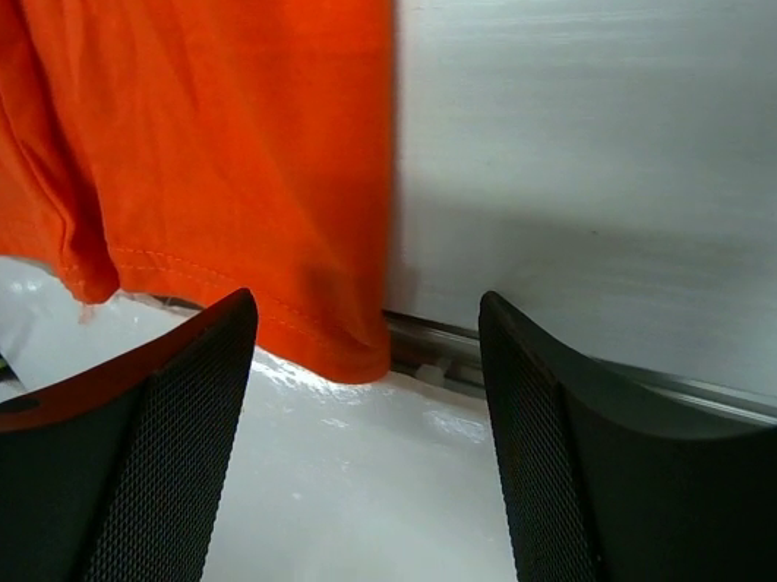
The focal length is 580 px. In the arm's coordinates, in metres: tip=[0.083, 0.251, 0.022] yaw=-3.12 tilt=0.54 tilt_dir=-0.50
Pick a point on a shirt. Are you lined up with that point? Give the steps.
Shirt: at (173, 72)
Where the gripper would land: (387, 279)
Error right in the picture ≈ -0.062 m
Error up in the picture ≈ 0.048 m
Picture right, in the arm's axes = (cos(yaw), sin(yaw)) = (cos(-3.12), sin(-3.12)) = (-1.000, -0.022)
Picture up, in the arm's axes = (-sin(yaw), cos(yaw)) = (0.022, -1.000)
Move = error right · picture right + error up · picture up = -0.062 · (-1.000, -0.022) + 0.048 · (0.022, -1.000) = (0.063, -0.047) m
New position = tip + move = (0.083, 0.251) + (0.063, -0.047) = (0.146, 0.204) m
Length of the move = √(0.063² + (-0.047)²) = 0.079 m
Lined up (within 0.02 m)? 0.079 ≥ 0.02, so no
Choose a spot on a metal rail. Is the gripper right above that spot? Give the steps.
Metal rail: at (713, 399)
Where the gripper would land: (387, 279)
Error right in the picture ≈ 0.085 m
Error up in the picture ≈ -0.007 m
Picture right, in the arm's axes = (cos(yaw), sin(yaw)) = (cos(-3.12), sin(-3.12)) = (-1.000, -0.022)
Picture up, in the arm's axes = (-sin(yaw), cos(yaw)) = (0.022, -1.000)
Move = error right · picture right + error up · picture up = 0.085 · (-1.000, -0.022) + (-0.007) · (0.022, -1.000) = (-0.085, 0.005) m
New position = tip + move = (0.083, 0.251) + (-0.085, 0.005) = (-0.002, 0.256) m
Length of the move = √((-0.085)² + 0.005²) = 0.085 m
Lined up (within 0.02 m)? 0.085 ≥ 0.02, so no
